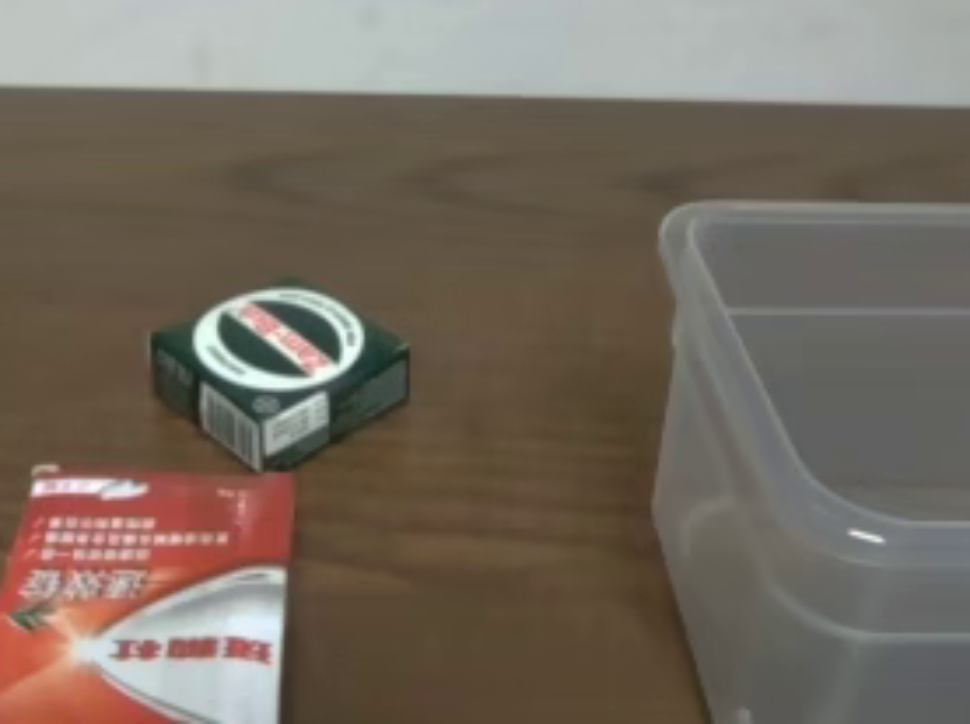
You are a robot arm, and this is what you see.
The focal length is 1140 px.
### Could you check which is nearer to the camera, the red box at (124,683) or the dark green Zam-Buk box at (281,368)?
The red box is in front.

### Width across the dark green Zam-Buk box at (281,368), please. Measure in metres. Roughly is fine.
About 0.07 metres.

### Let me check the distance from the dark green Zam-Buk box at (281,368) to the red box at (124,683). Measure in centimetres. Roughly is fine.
That's roughly 13 centimetres.

